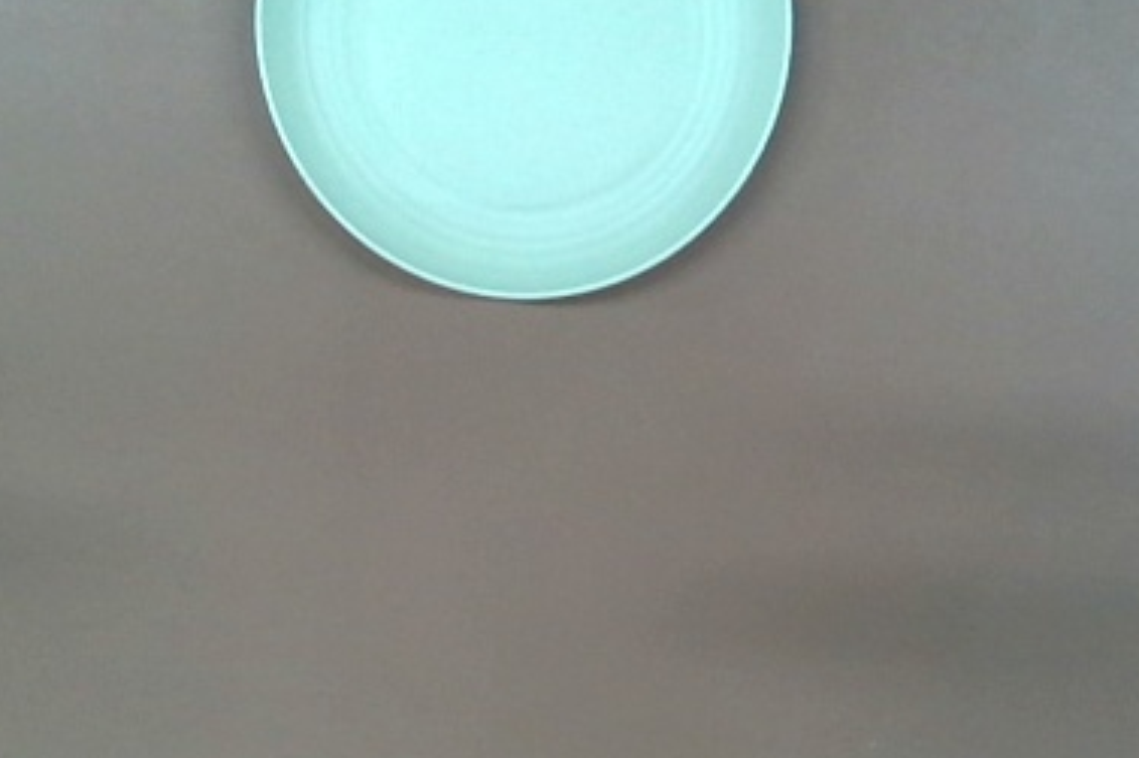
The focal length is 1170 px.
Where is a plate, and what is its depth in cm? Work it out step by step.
Pixel: (530, 1)
Opposite edges: (255, 21), (790, 21)
Apparent size = 790 - 255 = 535 px
Physical size ~ 22.7 cm
Distance from the camera = focal length * physical size / apparent size = 1170 * 22.7 / 535 = 49.6 cm
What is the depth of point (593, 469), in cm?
55.4
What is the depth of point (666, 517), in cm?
55.9
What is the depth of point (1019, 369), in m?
0.544
